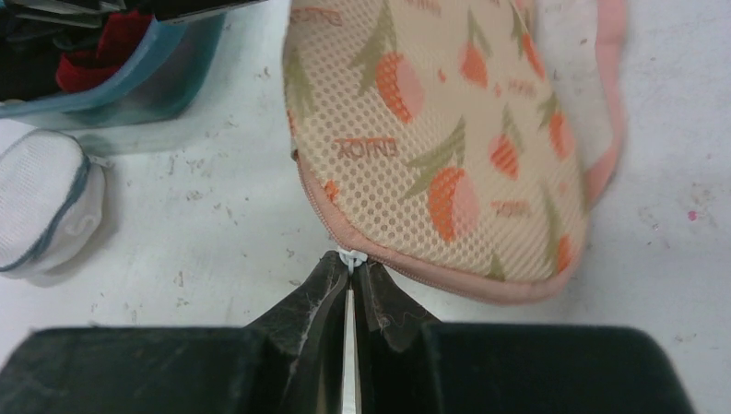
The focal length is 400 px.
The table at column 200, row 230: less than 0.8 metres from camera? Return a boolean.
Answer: true
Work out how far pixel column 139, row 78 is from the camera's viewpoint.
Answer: The depth is 0.34 metres.
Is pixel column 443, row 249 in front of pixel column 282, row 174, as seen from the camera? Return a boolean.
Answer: true
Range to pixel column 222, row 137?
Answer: Its depth is about 0.38 metres.
